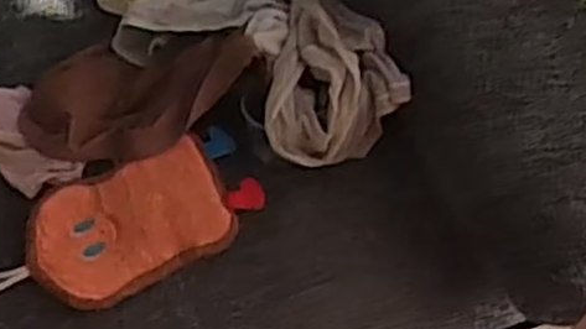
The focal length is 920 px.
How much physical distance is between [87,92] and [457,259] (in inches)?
16.96

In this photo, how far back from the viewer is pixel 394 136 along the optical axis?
94.4 centimetres

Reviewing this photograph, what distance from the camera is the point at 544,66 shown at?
901 mm

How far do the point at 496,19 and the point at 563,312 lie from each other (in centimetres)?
29.2

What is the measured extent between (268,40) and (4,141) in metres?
0.303

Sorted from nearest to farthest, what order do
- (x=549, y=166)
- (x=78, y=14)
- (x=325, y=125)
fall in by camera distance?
(x=549, y=166), (x=325, y=125), (x=78, y=14)

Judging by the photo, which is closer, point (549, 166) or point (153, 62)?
point (549, 166)

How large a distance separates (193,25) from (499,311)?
0.440 meters

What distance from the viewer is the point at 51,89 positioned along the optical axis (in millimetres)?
998

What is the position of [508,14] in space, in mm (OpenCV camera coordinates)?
(214, -150, 928)

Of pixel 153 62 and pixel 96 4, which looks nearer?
pixel 153 62

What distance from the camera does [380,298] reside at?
902mm

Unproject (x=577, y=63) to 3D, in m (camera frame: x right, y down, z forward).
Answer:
(0.276, -0.098, 0.907)

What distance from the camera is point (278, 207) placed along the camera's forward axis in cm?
95.8

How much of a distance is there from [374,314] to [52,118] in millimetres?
397

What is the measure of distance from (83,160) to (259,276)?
219 mm

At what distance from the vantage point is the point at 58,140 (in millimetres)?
957

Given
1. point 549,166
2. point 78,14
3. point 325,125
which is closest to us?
point 549,166

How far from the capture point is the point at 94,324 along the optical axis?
88.6cm

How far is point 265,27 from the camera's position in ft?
3.200

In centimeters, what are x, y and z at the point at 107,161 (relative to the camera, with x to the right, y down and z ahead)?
(-19.7, -0.3, 97.0)

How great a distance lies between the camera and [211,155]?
968 mm
